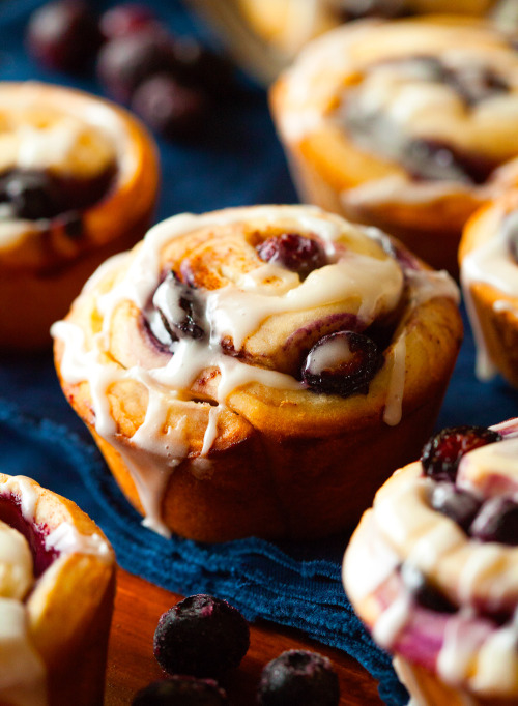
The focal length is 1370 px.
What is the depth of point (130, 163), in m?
0.31
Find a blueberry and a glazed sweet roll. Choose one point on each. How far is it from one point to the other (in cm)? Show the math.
Blueberry: at (201, 637), depth ≈ 21.9 cm
Glazed sweet roll: at (258, 368), depth ≈ 23.7 cm
Gap across the image ≈ 4.4 cm
Depth gap = 23.7 − 21.9 = 1.8 cm
Distance = √(gap across the image² + depth gap²) = √(4.4² + 1.8²) = 4.8 cm
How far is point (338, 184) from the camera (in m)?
0.31
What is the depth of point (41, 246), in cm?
28.4
